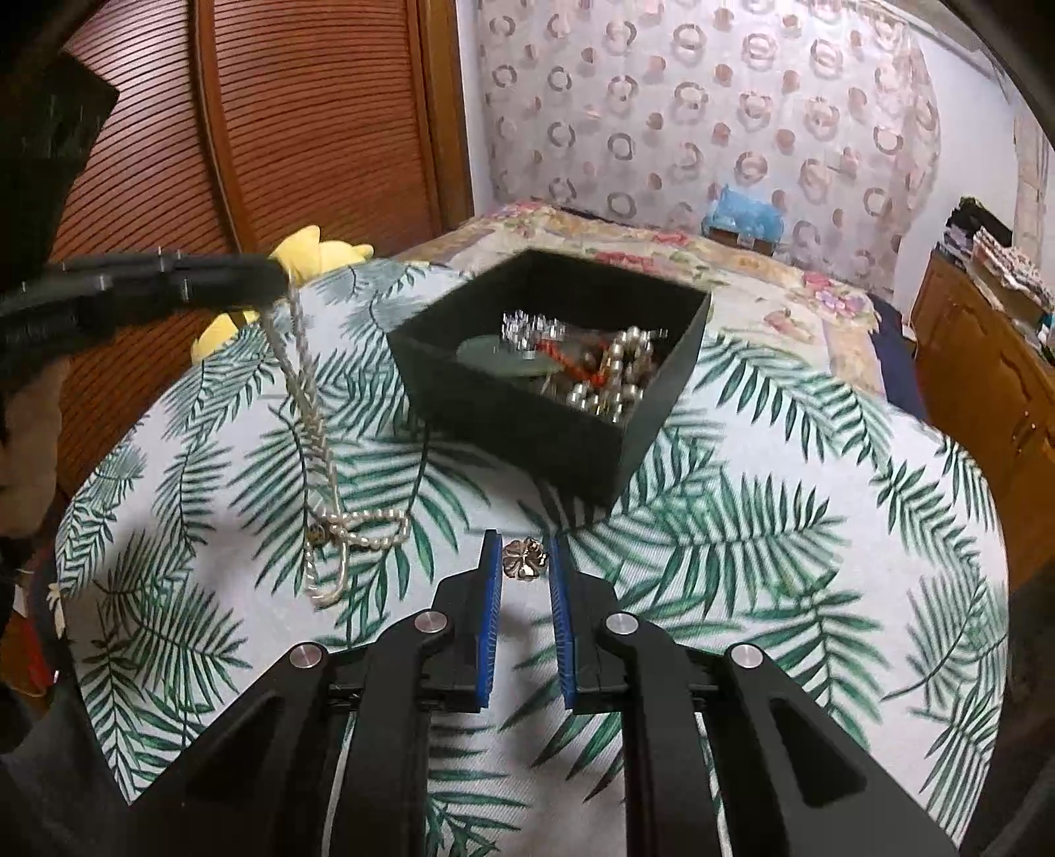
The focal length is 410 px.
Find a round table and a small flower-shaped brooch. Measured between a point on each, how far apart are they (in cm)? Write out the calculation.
Round table: at (825, 528), depth: about 15.9 cm
Small flower-shaped brooch: at (525, 558), depth: about 12.3 cm
Gap in the image plane: about 15.0 cm
Depth gap = 15.9 - 12.3 = 3.6 cm
Straight-line distance = sqrt(gap in the image plane^2 + depth gap^2) = sqrt(15.0^2 + 3.6^2) = 15.4 cm
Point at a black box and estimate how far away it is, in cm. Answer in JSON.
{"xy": [548, 422], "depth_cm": 15.9}
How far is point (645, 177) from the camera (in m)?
1.611
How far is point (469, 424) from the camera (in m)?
0.199
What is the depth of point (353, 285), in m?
0.378
